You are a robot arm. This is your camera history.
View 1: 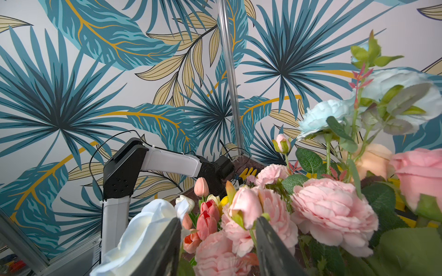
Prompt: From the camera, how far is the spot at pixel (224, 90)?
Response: 89.4 cm.

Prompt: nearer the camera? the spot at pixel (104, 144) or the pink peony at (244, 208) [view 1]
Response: The pink peony at (244, 208).

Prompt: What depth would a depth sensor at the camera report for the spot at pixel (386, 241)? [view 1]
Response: 15.3 cm.

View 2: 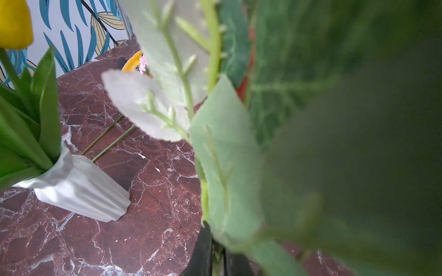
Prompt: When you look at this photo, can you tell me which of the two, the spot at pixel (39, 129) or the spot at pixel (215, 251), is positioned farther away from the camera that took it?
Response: The spot at pixel (39, 129).

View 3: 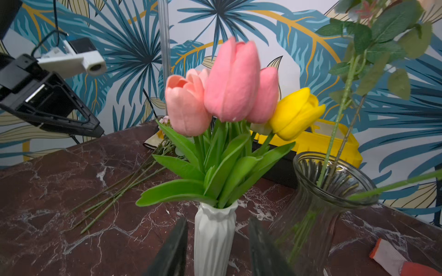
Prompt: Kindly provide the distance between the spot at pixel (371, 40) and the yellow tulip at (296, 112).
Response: 22.5 cm.

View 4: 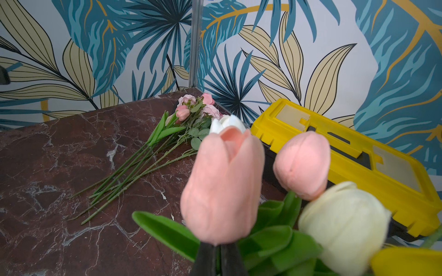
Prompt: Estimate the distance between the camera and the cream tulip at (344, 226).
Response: 7.7 cm.

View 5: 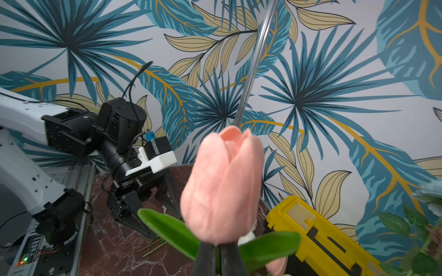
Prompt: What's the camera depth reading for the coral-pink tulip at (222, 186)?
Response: 5.9 cm.

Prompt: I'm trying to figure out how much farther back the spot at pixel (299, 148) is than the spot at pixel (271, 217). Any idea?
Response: 15.1 cm.

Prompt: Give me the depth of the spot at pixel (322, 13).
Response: 57.8 cm.

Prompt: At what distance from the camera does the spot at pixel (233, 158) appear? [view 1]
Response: 106.5 cm.

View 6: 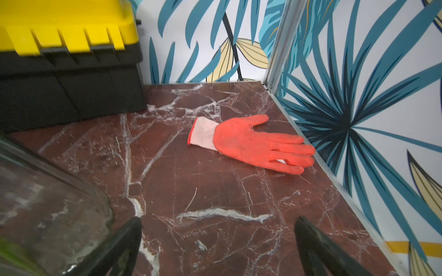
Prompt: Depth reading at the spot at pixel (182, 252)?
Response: 18.3 cm.

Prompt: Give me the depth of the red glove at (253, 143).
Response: 28.9 cm.

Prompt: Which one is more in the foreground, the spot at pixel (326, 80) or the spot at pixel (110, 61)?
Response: The spot at pixel (110, 61).

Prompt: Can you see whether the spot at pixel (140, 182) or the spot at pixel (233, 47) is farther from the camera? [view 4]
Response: The spot at pixel (233, 47).

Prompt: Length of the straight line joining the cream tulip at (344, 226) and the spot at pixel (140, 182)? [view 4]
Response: 41.0 cm.

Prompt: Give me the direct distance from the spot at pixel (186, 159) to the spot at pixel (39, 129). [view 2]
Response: 26.1 cm.

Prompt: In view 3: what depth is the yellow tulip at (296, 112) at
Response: 13.0 cm.

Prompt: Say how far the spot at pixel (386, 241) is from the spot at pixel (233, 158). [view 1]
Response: 91.4 cm.

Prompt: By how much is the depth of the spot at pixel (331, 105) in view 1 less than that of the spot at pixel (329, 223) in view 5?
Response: 31.3 cm.

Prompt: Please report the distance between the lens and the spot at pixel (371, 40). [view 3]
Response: 23.2 cm.

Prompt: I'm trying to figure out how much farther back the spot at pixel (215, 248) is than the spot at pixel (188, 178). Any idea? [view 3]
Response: 5.2 cm.

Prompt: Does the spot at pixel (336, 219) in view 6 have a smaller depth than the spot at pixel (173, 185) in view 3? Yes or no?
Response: No.

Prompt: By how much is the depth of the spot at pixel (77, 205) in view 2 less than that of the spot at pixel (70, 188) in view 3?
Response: 21.0 cm.

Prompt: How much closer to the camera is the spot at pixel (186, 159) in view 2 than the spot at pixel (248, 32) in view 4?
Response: 16.8 cm.

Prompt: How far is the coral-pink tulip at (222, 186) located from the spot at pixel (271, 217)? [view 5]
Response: 54.2 cm.

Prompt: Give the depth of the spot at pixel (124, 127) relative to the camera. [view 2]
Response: 41.8 cm.

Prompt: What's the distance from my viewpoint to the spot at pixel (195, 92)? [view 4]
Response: 76.9 cm.

